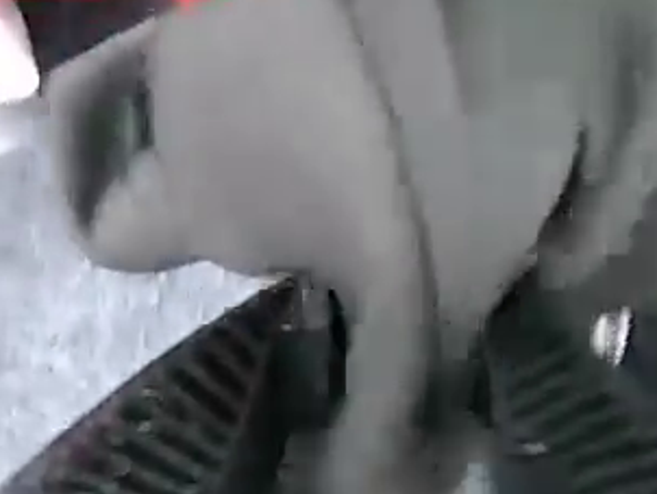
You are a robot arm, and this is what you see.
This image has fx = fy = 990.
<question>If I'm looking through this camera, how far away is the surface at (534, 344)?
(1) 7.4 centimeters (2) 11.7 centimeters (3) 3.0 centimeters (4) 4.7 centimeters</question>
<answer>2</answer>
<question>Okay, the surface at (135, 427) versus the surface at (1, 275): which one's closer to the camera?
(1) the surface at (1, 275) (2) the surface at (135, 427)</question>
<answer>2</answer>
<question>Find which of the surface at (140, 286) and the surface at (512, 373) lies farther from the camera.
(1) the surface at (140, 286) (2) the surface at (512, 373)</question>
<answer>1</answer>
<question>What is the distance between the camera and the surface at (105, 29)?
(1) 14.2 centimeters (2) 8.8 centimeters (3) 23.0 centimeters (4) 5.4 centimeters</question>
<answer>3</answer>
